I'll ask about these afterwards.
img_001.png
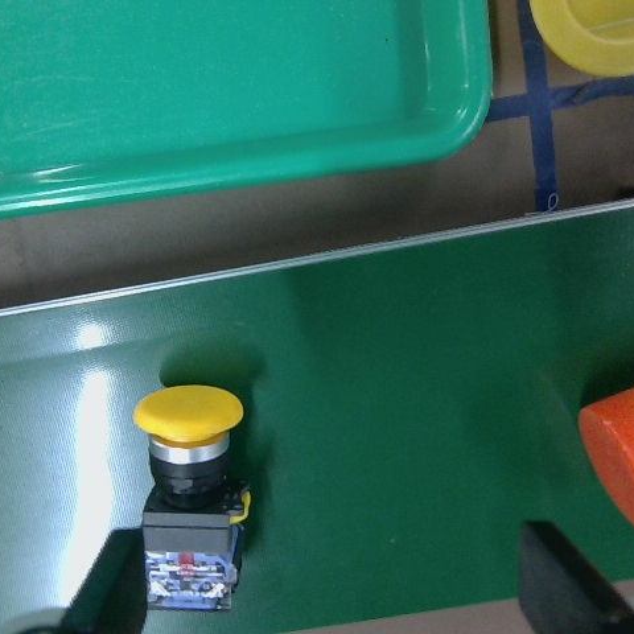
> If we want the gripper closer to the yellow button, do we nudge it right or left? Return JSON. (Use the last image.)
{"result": "left"}
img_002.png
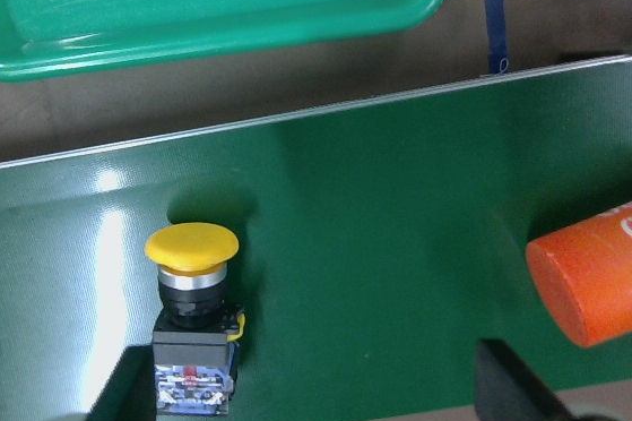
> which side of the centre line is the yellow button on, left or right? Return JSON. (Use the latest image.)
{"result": "left"}
